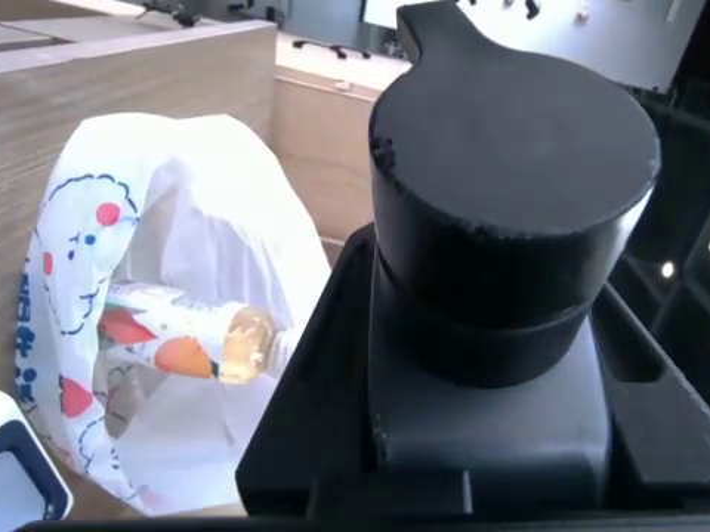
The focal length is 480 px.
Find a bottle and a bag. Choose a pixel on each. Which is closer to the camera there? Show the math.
Bottle: pixel (197, 339), depth ~ 36.9 cm
Bag: pixel (173, 212), depth ~ 41.8 cm
Compare the depths: 36.9 < 41.8
Closer to the camera: bottle
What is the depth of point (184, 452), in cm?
42.3
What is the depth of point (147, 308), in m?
0.368
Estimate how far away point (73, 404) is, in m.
0.310
